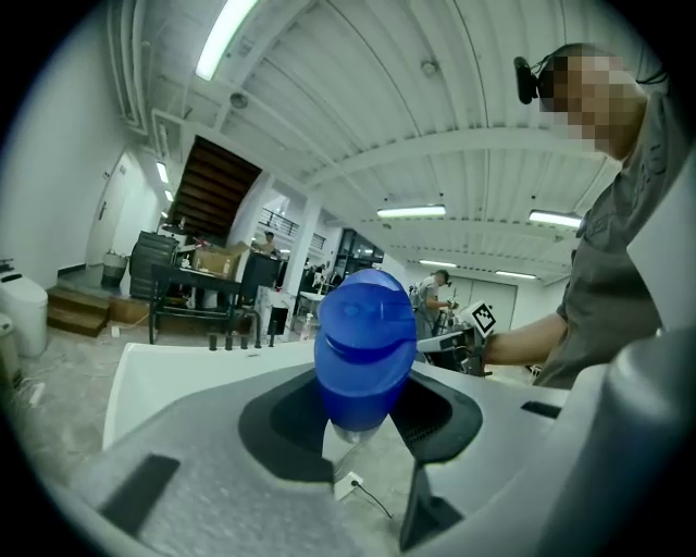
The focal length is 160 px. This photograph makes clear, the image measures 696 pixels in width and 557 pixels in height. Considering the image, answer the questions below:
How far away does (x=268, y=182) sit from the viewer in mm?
2418

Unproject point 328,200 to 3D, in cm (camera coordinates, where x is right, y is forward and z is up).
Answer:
(-49.8, 327.1, 165.2)

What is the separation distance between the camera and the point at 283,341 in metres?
2.357

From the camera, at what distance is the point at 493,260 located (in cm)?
388.0

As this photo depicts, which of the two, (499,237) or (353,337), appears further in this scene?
(499,237)

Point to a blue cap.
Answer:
[364, 349]

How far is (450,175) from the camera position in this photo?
182.6 cm

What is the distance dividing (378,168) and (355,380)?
2.683 m

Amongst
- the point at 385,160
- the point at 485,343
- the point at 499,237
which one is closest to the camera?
the point at 485,343

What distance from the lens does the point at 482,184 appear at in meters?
1.728

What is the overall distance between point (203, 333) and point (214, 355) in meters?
1.688

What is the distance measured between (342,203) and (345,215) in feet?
1.099

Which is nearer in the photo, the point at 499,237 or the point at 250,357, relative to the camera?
the point at 250,357

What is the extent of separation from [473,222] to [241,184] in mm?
4527

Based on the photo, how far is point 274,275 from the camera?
2855 millimetres

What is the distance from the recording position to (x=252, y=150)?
6.117 ft

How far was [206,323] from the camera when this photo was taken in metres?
1.826

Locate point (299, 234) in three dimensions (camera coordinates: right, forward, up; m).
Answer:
(-0.992, 2.951, 0.832)
